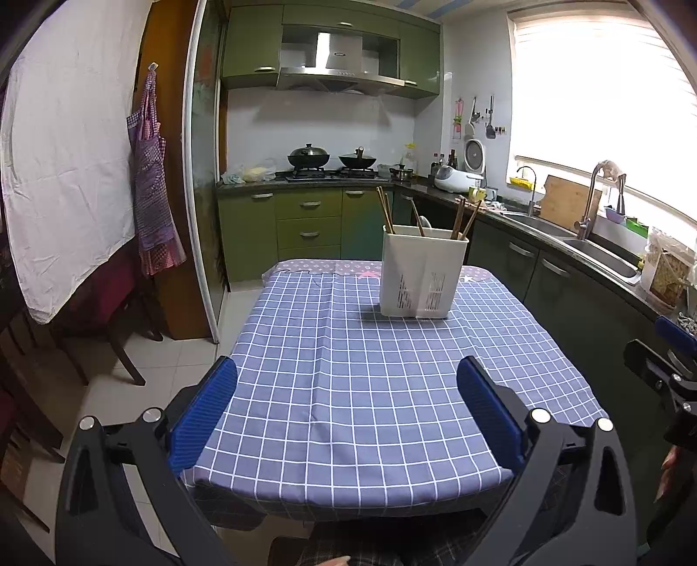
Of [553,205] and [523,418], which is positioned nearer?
[523,418]

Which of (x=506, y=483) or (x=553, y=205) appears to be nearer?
(x=506, y=483)

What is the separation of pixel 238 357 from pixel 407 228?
357 millimetres

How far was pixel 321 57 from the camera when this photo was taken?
1.50 meters

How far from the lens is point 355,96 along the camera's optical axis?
1.97 m

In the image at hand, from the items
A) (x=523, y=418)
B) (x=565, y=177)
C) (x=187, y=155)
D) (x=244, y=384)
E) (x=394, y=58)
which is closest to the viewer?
(x=523, y=418)

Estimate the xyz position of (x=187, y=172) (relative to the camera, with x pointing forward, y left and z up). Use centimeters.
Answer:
(98.4, 71.5, 50.9)

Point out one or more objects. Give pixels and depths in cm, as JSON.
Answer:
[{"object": "blue checked cloth", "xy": [348, 391], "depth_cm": 33.3}, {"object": "hanging apron", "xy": [153, 183], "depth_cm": 89.7}, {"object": "spoon", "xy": [425, 224], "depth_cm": 46.8}, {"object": "white plastic utensil holder", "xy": [421, 270], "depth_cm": 44.0}]

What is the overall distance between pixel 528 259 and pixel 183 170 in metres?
1.51

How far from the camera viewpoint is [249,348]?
15.52 inches

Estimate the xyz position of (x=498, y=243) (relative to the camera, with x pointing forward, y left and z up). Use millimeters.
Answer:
(1037, -670, 183)

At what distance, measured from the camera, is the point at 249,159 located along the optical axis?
1.98 meters

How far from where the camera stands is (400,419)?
292 millimetres

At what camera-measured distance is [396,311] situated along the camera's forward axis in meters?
0.48

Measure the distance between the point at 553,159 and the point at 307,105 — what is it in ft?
6.32

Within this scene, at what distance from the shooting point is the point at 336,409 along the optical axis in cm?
30.6

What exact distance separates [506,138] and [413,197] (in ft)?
2.67

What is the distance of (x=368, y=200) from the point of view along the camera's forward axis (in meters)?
1.90
